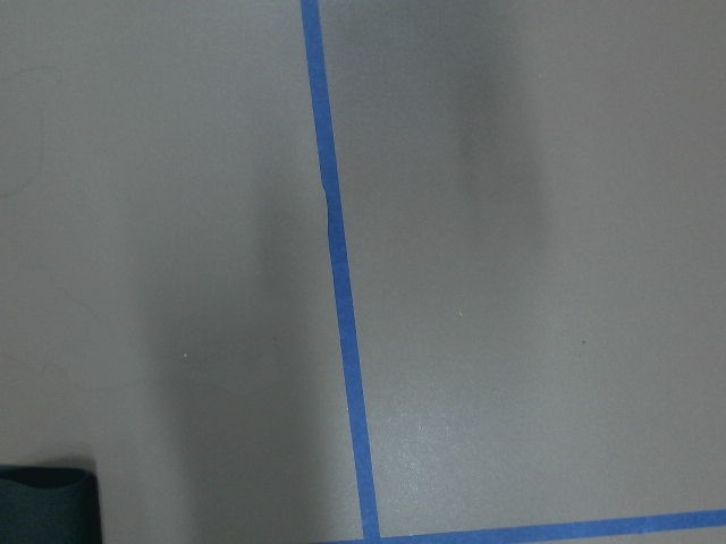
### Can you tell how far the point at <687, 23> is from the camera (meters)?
0.286

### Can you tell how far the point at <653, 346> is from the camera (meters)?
0.298

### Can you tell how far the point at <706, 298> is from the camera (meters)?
0.295

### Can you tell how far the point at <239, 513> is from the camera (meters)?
0.319

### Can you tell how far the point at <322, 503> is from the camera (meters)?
0.315

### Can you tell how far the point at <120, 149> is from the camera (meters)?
0.310

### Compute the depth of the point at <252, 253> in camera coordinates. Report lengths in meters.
0.309

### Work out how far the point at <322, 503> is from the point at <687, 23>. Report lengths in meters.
0.345

